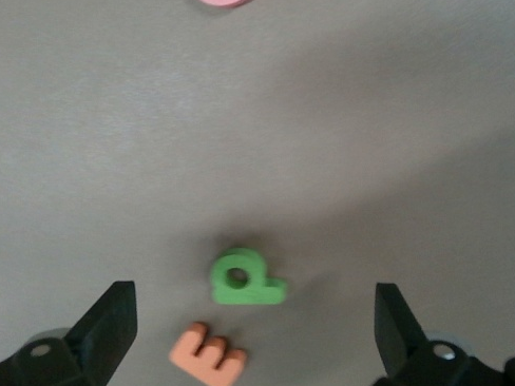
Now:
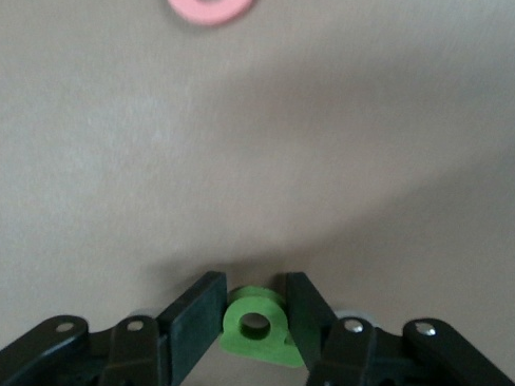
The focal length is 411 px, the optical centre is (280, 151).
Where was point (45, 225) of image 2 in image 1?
[90, 180]
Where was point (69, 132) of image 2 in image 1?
[107, 101]
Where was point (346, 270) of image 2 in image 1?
[344, 221]
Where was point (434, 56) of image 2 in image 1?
[423, 32]
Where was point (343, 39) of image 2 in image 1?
[341, 18]
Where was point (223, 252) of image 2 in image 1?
[237, 204]
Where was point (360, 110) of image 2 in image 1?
[356, 81]
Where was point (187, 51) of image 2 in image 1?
[205, 30]
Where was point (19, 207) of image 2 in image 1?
[68, 165]
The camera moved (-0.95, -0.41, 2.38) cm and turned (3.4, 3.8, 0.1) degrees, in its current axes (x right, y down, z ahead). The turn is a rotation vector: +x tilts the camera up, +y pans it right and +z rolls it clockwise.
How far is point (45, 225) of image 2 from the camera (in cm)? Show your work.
Match in image 1: (90, 180)
Lens distortion: small
Without the rotation = (90, 180) rotated by (-3.4, -3.8, -0.1) degrees = (55, 206)
Shift in y = 206 - 225 = -19 px
Pixels from centre = 206 - 151 = 55 px
Depth = (focal length * move down - pixels from centre * move ahead) / shift = (411 * (-0.41) - 55 * 2.38) / (-19) = (-168.51 - 130.9) / (-19) = -299.41 / (-19) = 15.8 cm
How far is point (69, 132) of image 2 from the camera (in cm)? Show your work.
Match in image 1: (107, 101)
Lens distortion: small
Without the rotation = (107, 101) rotated by (-3.4, -3.8, -0.1) degrees = (75, 125)
Shift in y = 125 - 132 = -7 px, too small to triangulate
Depth ≈ 15.5 cm
